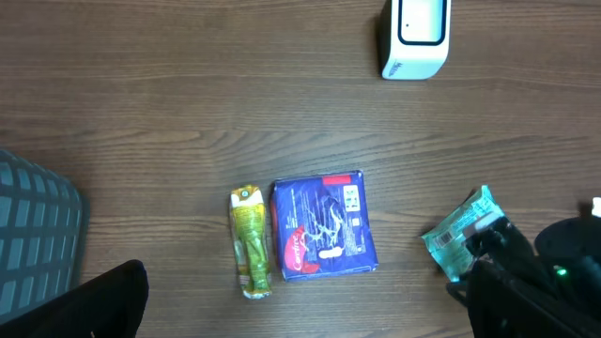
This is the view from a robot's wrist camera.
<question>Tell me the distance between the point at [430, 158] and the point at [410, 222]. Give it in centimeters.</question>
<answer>10.7 centimeters</answer>
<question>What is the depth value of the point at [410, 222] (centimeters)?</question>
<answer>45.2 centimeters</answer>
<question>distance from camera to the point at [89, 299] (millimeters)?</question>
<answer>72 millimeters</answer>
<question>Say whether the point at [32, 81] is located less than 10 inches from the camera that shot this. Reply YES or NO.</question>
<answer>NO</answer>
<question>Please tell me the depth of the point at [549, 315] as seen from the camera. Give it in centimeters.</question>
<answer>6.4 centimeters</answer>
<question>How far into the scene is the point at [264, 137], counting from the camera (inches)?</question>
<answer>17.9 inches</answer>
